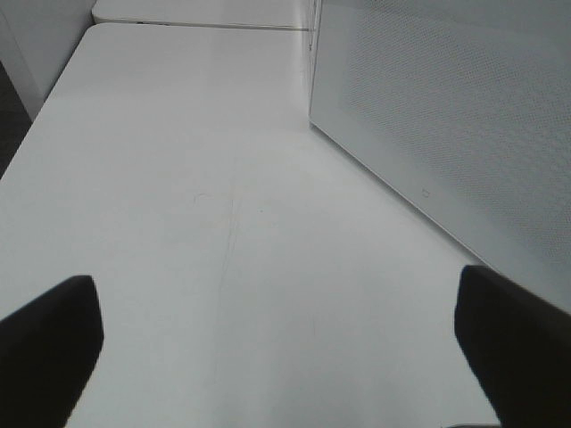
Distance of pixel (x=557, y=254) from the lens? 34.3 centimeters
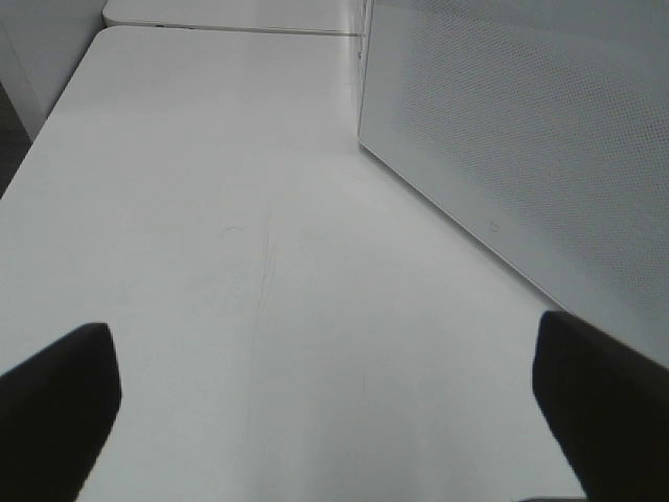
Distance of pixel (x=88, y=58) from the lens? 64.3 centimeters
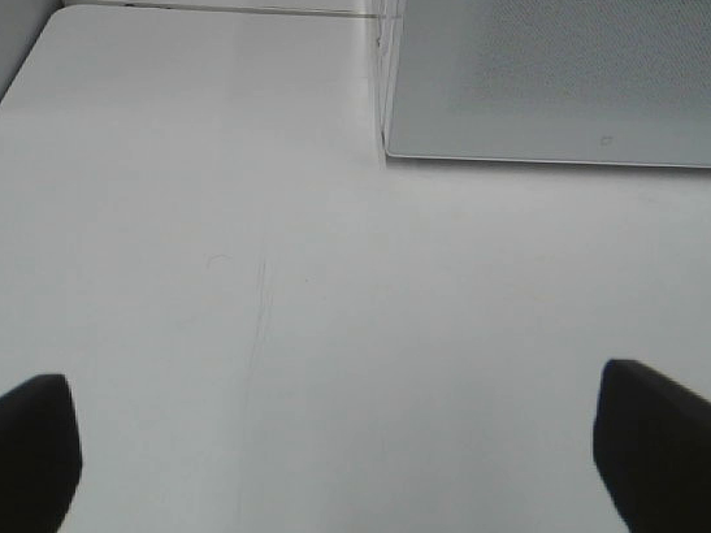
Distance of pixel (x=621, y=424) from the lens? 11.4 centimeters
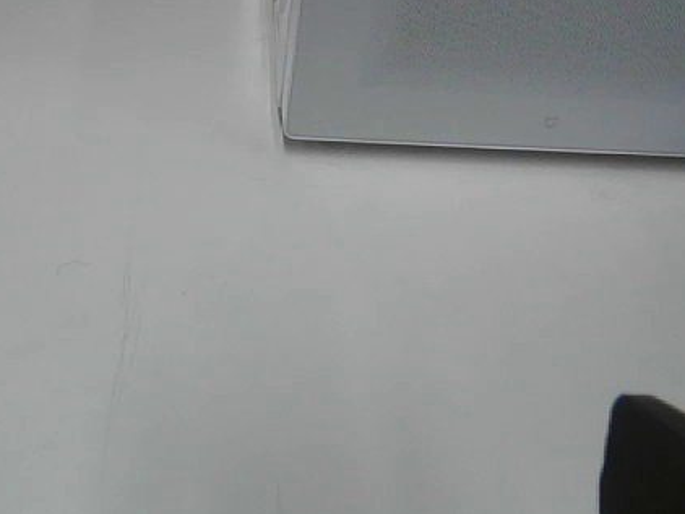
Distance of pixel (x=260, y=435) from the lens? 40.3 centimeters
